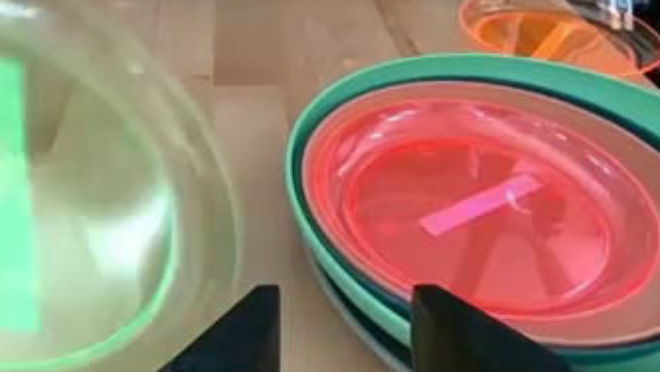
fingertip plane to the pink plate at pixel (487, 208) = 0.212 meters
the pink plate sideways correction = Right 0.094 meters
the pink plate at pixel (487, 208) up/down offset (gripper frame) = Down 0.062 meters
